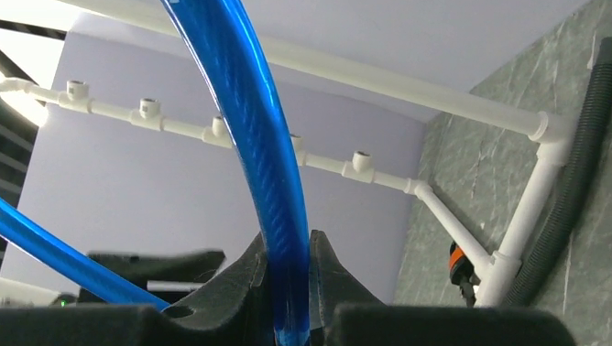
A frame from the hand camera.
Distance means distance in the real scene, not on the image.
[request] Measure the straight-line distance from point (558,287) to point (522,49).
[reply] roughly 37.0 cm
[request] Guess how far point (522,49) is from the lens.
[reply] I'd say 60.2 cm.
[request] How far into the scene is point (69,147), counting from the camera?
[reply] It's 88.6 cm away.
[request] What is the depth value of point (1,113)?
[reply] I'd say 243.6 cm.
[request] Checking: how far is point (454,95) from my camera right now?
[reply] 42.3 cm, roughly.
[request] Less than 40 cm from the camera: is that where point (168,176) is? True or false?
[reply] False.
